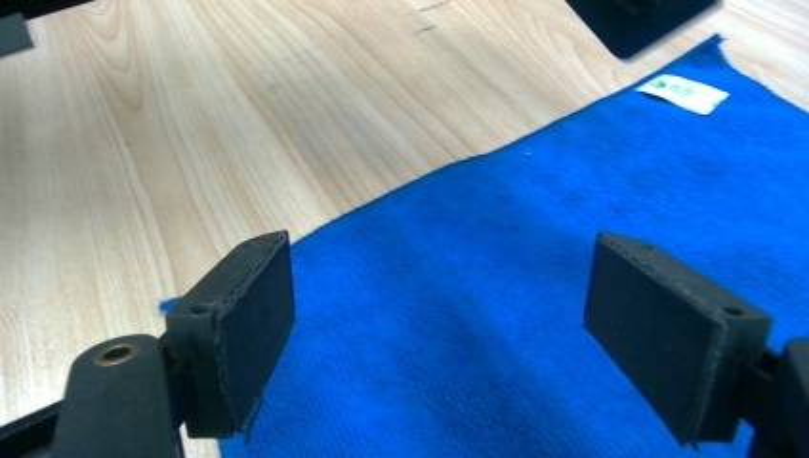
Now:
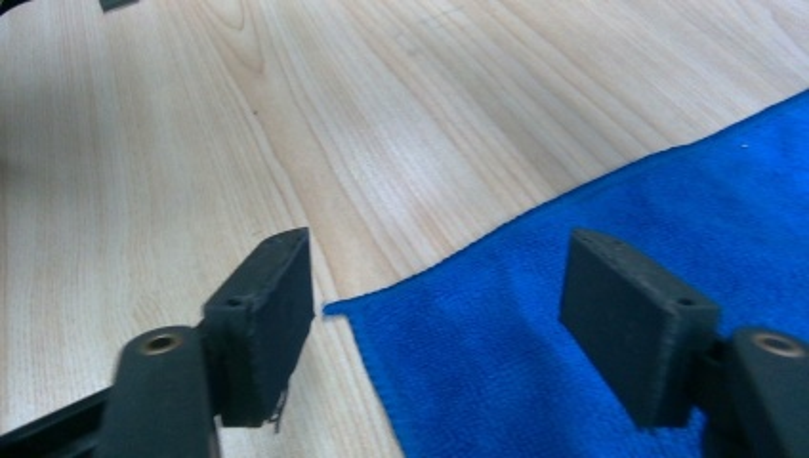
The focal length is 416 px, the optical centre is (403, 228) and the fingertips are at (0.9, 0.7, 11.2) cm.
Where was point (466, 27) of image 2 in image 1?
[322, 62]
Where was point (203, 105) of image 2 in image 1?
[82, 139]
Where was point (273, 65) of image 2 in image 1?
[150, 102]
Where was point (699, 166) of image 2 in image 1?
[487, 171]
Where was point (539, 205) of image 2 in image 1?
[353, 210]
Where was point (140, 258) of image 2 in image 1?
[6, 274]
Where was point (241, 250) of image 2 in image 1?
[99, 262]
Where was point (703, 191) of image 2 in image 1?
[485, 191]
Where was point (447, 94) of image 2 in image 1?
[296, 121]
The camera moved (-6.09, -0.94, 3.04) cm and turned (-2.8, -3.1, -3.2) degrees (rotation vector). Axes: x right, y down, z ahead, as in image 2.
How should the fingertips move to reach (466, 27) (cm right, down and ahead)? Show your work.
Same point in image 1: (322, 62)
Lens distortion: small
With the camera's turn undone = (322, 62) rotated by (2.8, 3.1, 3.2) degrees = (354, 36)
Disparity in x = 354 - 466 = -112 px
Pixels from centre = 354 - 403 = -49 px
Depth = (focal length * move right - pixels from centre * move ahead) / disparity = (416 * (-6.09) - (-49) * 3.04) / (-112) = (-2533.44 - (-148.96)) / (-112) = -2384.48 / (-112) = 21.3 cm
Right of the camera = (x - centre x) * depth / focal length = (466 - 403) * 21.3 / 416 = 3.2 cm
Down from the camera = (y - centre y) * depth / focal length = (27 - 228) * 21.3 / 416 = -10.3 cm
Offset = (right, down, depth) - fingertips = (3.2, -10.3, 21.3) - (0.9, 0.7, 11.2) = (2.3, -11.0, 10.1) cm
If I closed now, would that point be between the fingertips? no
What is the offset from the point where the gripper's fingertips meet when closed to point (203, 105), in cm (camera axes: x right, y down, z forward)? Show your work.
Same point in image 1: (82, 139)
Lens distortion: small
With the camera's turn undone = (82, 139) rotated by (2.8, 3.1, 3.2) degrees = (119, 105)
Disparity in x = 119 - 203 = -84 px
Pixels from centre = 119 - 403 = -284 px
Depth = (focal length * move right - pixels from centre * move ahead) / disparity = (416 * (-6.09) - (-284) * 3.04) / (-84) = (-2533.44 - (-863.36)) / (-84) = -1670.08 / (-84) = 19.9 cm
Right of the camera = (x - centre x) * depth / focal length = (203 - 403) * 19.9 / 416 = -9.6 cm
Down from the camera = (y - centre y) * depth / focal length = (105 - 228) * 19.9 / 416 = -5.9 cm
Offset = (right, down, depth) - fingertips = (-9.6, -5.9, 19.9) - (0.9, 0.7, 11.2) = (-10.5, -6.6, 8.7) cm
If I closed now, would that point be between the fingertips? no
